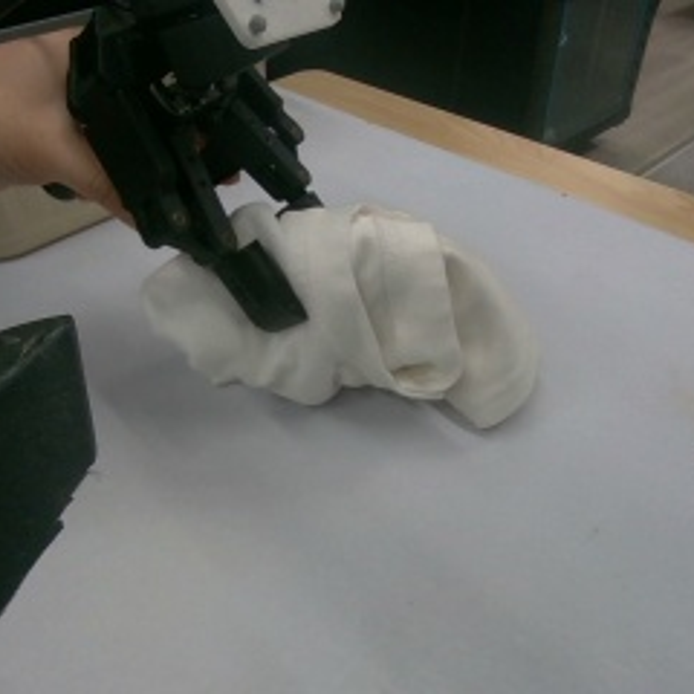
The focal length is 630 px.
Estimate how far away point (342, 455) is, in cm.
29.4
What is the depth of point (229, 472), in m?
0.290
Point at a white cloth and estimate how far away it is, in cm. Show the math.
Location: (417, 331)
Opposite edges: (331, 398), (356, 206)
Apparent size = √((356 - 331)² + (398 - 206)²) = 194 px
Actual size ≈ 9.2 cm
Depth = focal length · actual size / apparent size = 630 · 9.2 / 194 = 29.9 cm
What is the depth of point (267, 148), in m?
0.276
